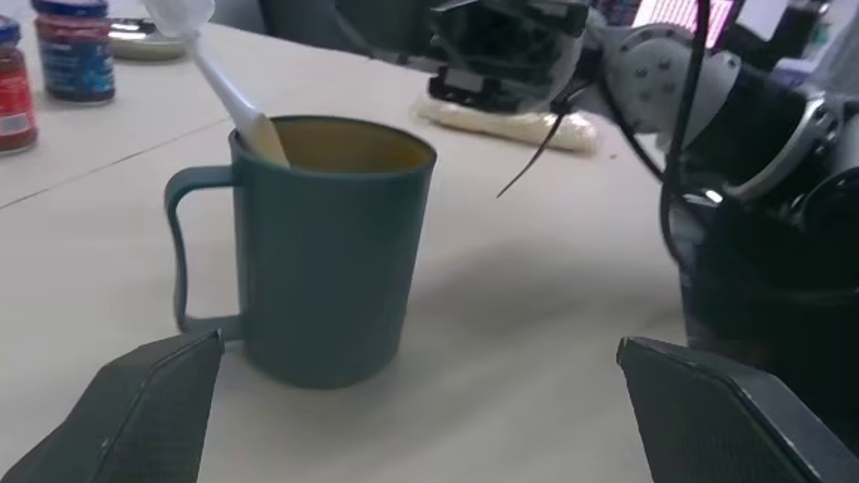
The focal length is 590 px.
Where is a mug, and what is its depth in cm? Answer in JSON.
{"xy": [329, 249], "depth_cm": 21.6}
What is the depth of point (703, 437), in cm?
7.5
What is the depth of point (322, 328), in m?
0.235
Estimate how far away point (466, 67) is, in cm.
25.1
